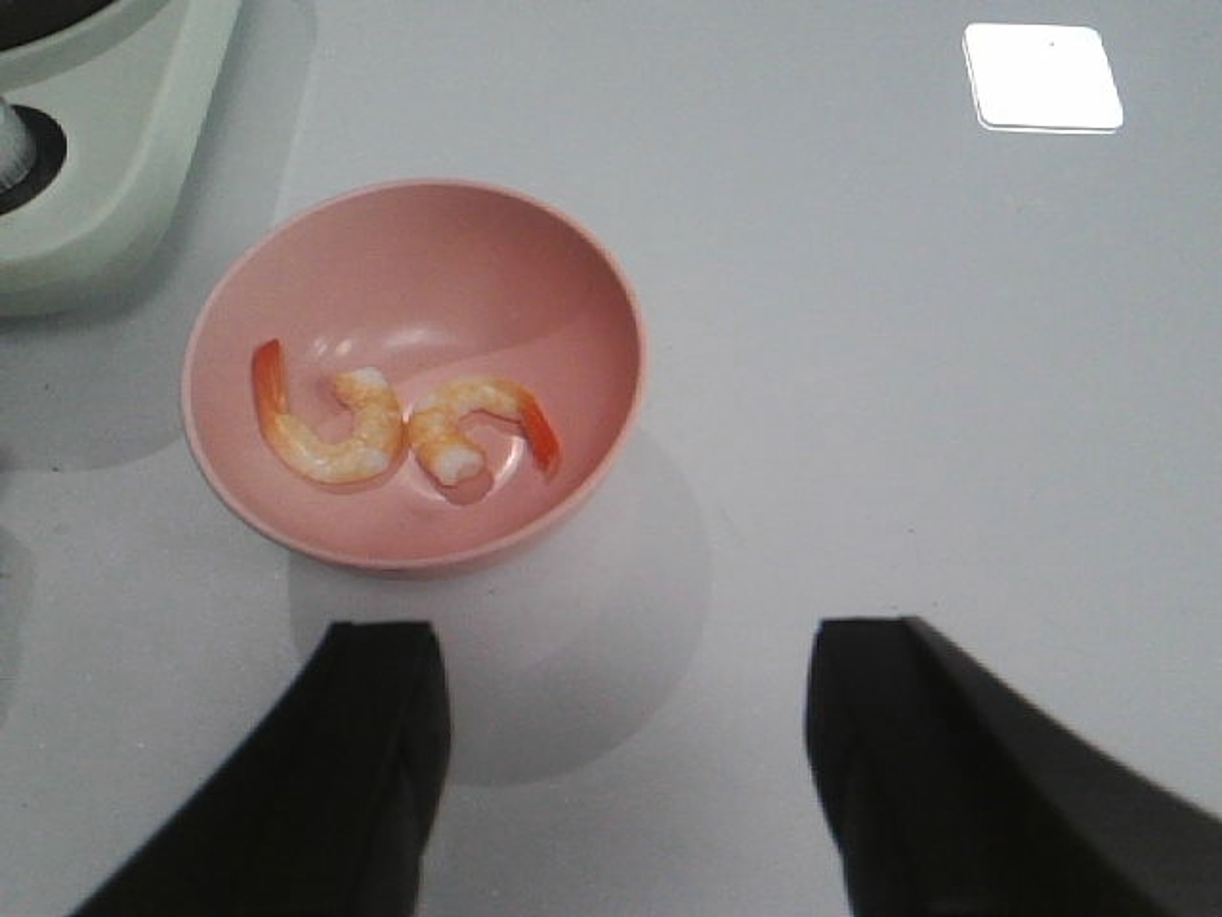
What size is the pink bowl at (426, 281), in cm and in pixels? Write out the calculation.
True size ≈ 13.2 cm
Opposite edges: (184, 378), (642, 378)
Apparent size = 642 − 184 = 458 px
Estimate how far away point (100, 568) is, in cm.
30.7
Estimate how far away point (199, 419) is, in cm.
26.7
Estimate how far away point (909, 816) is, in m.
0.08
